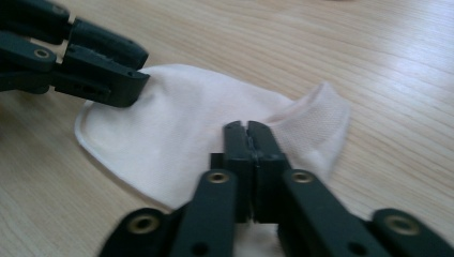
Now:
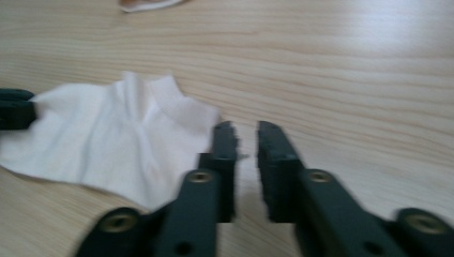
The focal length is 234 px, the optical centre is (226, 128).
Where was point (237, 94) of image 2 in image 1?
[452, 154]
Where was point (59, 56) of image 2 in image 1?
[166, 11]
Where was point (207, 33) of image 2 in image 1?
[384, 50]
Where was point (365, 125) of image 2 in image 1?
out of view
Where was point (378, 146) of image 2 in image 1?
out of view
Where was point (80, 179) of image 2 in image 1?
hidden
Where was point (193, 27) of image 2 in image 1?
[361, 34]
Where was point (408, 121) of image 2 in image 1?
out of view
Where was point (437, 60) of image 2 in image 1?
out of view
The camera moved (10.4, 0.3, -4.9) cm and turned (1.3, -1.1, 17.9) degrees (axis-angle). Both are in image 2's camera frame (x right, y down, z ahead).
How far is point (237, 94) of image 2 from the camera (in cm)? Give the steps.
Same point in image 1: (452, 154)
Lens distortion: small
Without the rotation = (452, 154) rotated by (-1.3, 1.1, -17.9) degrees = (458, 87)
Parallax in x = 458 - 237 = 221 px
Pixels from centre = 458 - 226 = 232 px
Depth = (focal length × move right - pixels from centre × move ahead) / parallax = (234 × 10.4 - 232 × (-4.9)) / 221 = (2433.6 - (-1136.8)) / 221 = 3570.4 / 221 = 16.2 cm
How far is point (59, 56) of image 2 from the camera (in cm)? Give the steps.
Same point in image 1: (166, 11)
Lens distortion: small
Without the rotation = (166, 11) rotated by (-1.3, 1.1, -17.9) degrees = (140, 41)
Parallax in x = 140 - 59 = 81 px
Pixels from centre = 140 - 226 = -86 px
Depth = (focal length × move right - pixels from centre × move ahead) / parallax = (234 × 10.4 - (-86) × (-4.9)) / 81 = (2433.6 - 421.4) / 81 = 2012.2 / 81 = 24.8 cm
